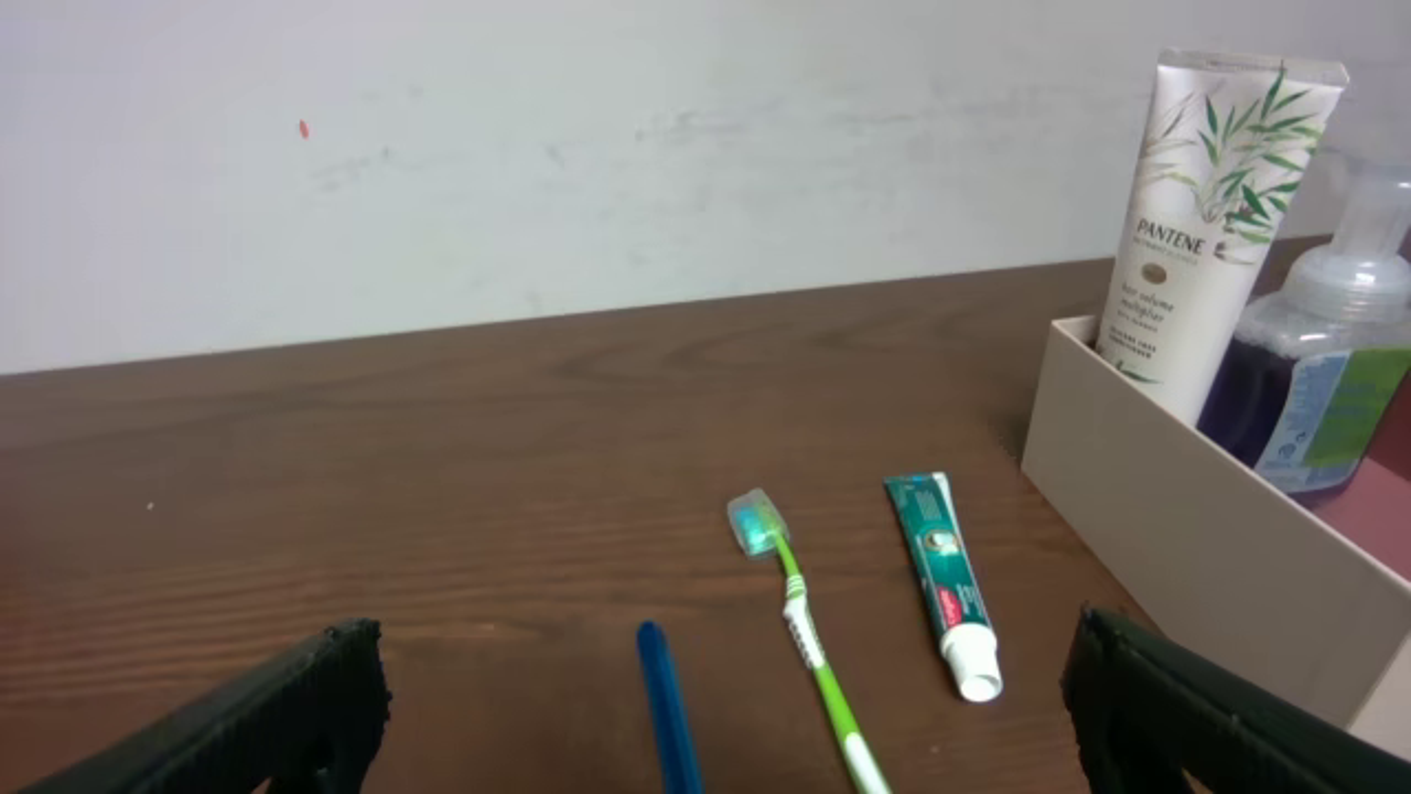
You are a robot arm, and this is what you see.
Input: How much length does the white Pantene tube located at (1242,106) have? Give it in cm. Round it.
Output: 13cm
